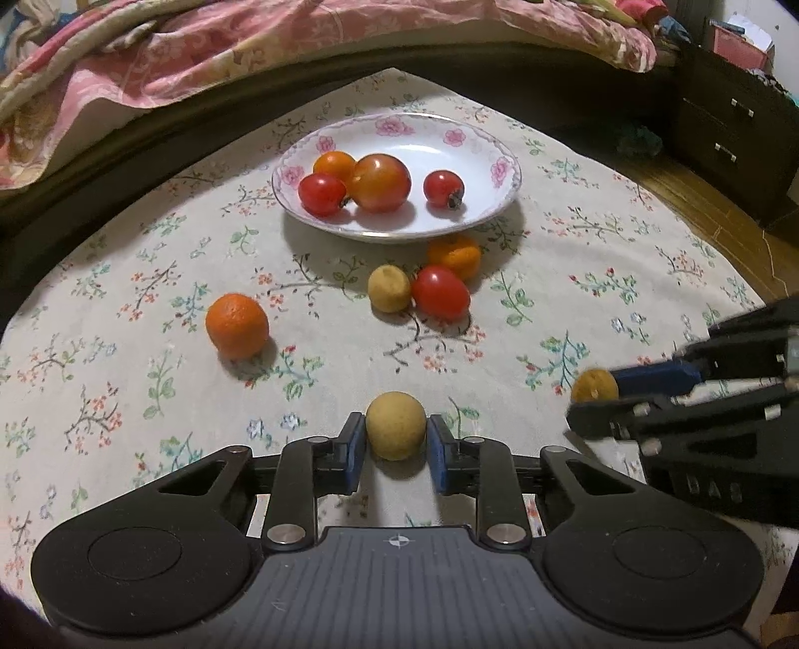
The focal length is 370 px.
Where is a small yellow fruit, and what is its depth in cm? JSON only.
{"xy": [388, 288], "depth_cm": 20.3}
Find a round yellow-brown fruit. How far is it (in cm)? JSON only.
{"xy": [396, 425], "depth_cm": 14.5}
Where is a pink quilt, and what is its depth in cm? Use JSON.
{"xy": [200, 50], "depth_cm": 23.7}
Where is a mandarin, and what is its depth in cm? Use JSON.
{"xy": [456, 255], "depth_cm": 21.4}
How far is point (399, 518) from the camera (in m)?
0.153
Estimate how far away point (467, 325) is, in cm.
21.3
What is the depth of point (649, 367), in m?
0.151
